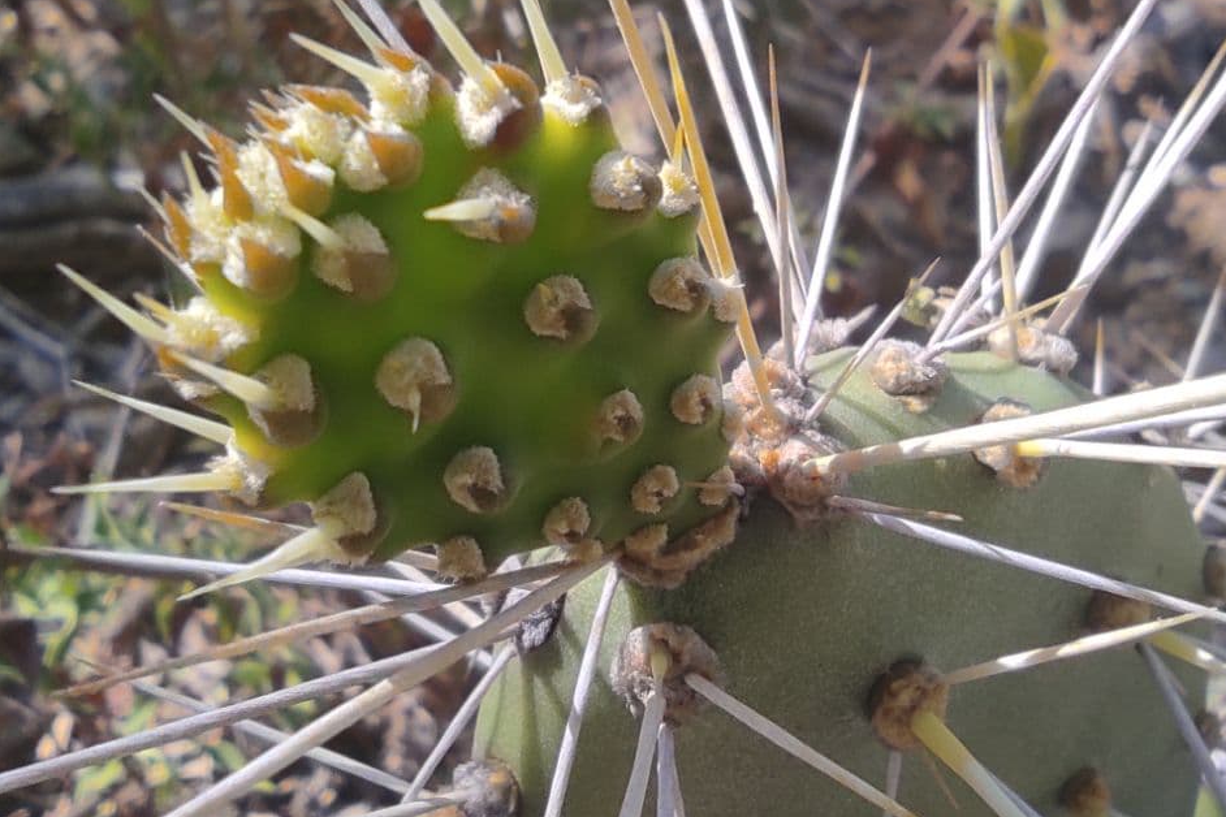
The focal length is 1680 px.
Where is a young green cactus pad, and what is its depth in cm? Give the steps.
Pixel: (453, 320)
Opposite edges: (188, 195), (722, 450)
Size in pixels = √((722 − 188)² + (450 − 195)²) = 592 px
Physical size ≈ 5.5 cm
Distance = focal length × physical size ÷ size in pixels = 1680 × 5.5 ÷ 592 = 15.6 cm
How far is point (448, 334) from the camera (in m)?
0.155
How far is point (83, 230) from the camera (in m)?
0.356
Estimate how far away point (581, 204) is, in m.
0.157
